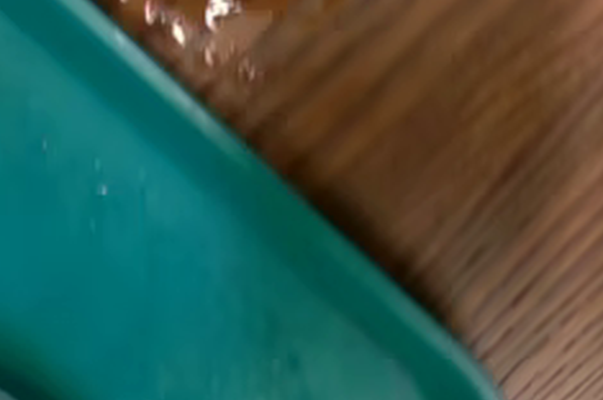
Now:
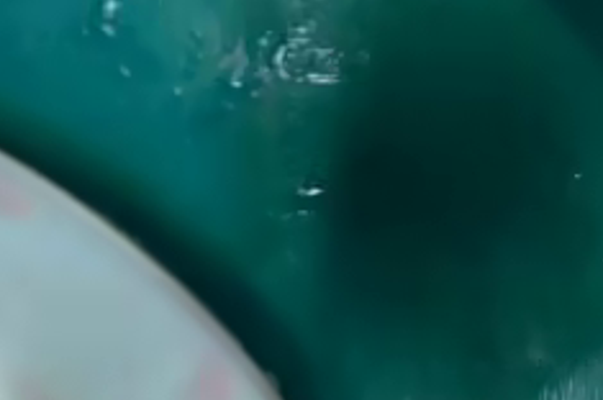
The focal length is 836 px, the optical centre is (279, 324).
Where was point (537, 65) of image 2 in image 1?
[245, 264]
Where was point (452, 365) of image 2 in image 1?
out of view
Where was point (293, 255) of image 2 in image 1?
[111, 388]
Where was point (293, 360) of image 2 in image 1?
out of view
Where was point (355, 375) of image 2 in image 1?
out of view
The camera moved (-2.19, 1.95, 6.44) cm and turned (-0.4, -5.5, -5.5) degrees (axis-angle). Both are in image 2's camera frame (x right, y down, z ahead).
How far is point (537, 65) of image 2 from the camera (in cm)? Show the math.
Match in image 1: (245, 264)
Lens distortion: small
Without the rotation = (245, 264) rotated by (0.4, 5.5, 5.5) degrees = (331, 259)
Parallax in x = 331 - 537 = -206 px
Pixels from centre = 331 - 279 = 52 px
Depth = (focal length * move right - pixels from centre * move ahead) / parallax = (836 * (-2.19) - 52 * 6.44) / (-206) = (-1830.84 - 334.88) / (-206) = -2165.72 / (-206) = 10.5 cm
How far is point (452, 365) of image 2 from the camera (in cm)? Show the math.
Match in image 1: out of view, so can't triangulate
Estimated depth ≈ 12.0 cm
